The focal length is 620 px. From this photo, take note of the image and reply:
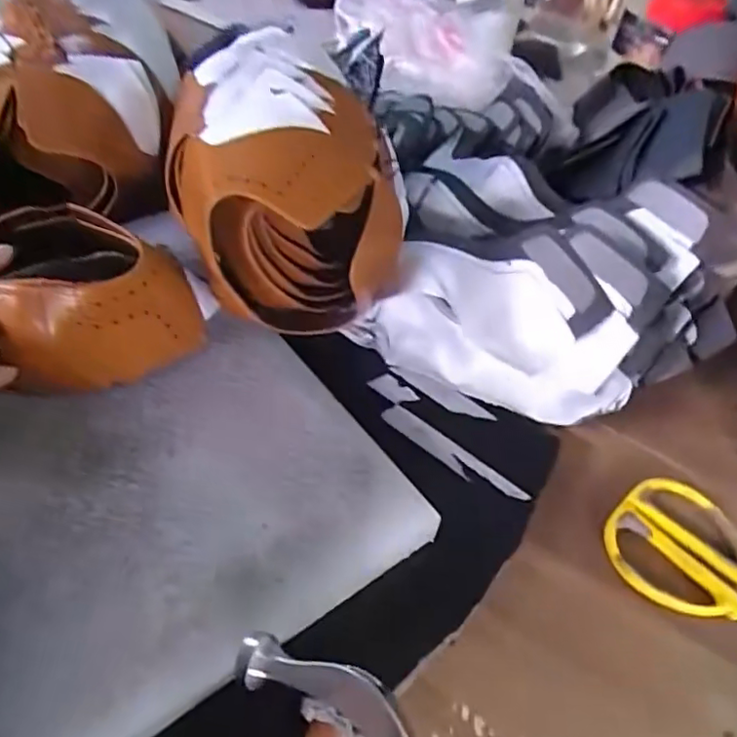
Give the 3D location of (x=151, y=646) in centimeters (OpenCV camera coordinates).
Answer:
(-11.4, 14.7, 32.4)

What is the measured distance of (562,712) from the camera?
35.8cm

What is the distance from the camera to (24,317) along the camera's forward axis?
37.7 centimetres

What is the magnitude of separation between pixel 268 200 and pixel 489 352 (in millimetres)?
204

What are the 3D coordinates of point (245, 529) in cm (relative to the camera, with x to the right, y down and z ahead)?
(-7.4, 9.6, 36.8)

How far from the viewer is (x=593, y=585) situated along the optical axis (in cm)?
40.7

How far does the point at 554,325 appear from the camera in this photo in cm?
49.6

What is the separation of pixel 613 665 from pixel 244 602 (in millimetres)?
228

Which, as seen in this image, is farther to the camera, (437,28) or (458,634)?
(437,28)

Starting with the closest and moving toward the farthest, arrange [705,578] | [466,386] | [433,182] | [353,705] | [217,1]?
[353,705] < [705,578] < [466,386] < [433,182] < [217,1]

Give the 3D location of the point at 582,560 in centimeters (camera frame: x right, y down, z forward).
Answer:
(14.5, 13.0, 41.6)

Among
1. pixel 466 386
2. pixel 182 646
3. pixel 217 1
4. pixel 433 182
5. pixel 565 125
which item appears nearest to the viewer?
pixel 182 646

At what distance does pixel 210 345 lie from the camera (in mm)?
466

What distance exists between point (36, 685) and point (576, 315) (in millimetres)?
430

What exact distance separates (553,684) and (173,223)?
45.9 cm

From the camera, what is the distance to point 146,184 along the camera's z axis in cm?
54.9

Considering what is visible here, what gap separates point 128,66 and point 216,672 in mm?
510

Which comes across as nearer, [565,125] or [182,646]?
[182,646]

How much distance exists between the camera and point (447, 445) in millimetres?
459

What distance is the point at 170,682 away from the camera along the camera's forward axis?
1.038 ft

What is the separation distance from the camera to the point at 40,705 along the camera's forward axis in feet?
0.99

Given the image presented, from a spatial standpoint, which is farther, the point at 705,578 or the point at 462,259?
the point at 462,259

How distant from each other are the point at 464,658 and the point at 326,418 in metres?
0.17
